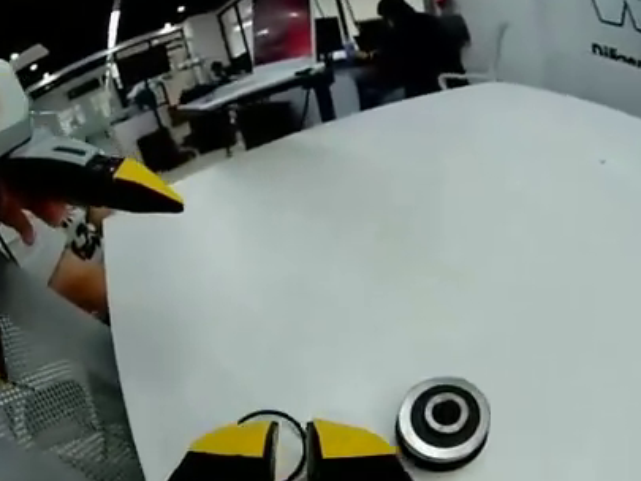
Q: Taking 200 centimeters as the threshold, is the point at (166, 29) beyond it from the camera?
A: Yep.
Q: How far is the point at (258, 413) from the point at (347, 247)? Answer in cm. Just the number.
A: 15
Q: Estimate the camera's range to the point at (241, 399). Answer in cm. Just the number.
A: 16
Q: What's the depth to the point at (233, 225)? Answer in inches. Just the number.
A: 13
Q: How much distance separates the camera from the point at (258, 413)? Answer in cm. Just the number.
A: 16
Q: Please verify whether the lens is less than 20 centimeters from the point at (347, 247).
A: Nope.
